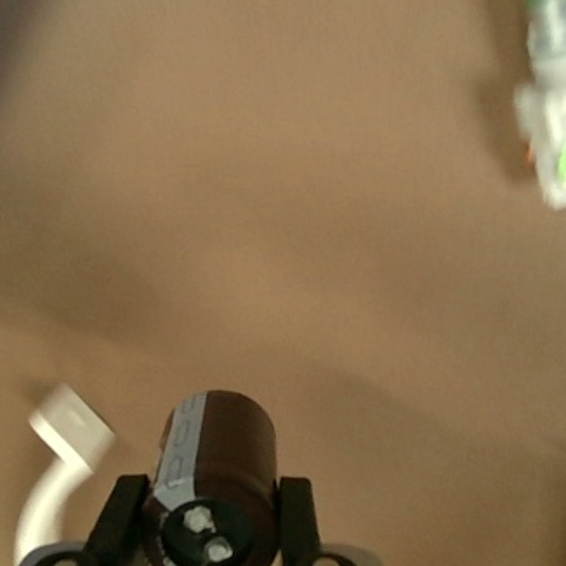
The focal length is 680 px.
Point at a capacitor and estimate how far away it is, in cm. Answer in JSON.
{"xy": [214, 488], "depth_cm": 14.1}
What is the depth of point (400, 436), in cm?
25.9
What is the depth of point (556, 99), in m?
0.191
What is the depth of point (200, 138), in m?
0.224
